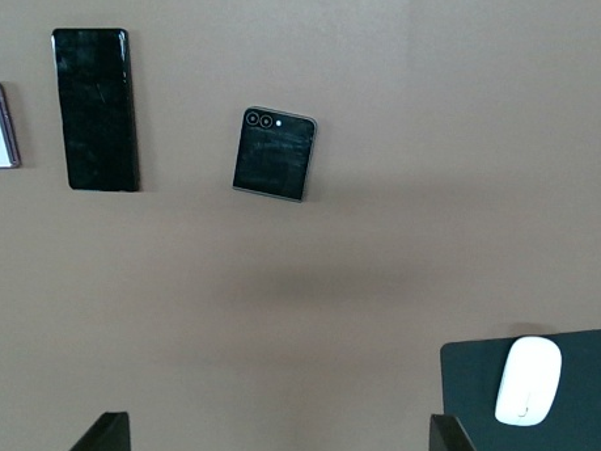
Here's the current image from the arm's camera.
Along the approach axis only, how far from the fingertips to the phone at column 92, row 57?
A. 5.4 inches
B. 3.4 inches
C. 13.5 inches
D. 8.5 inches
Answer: C
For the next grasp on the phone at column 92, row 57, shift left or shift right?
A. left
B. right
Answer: A
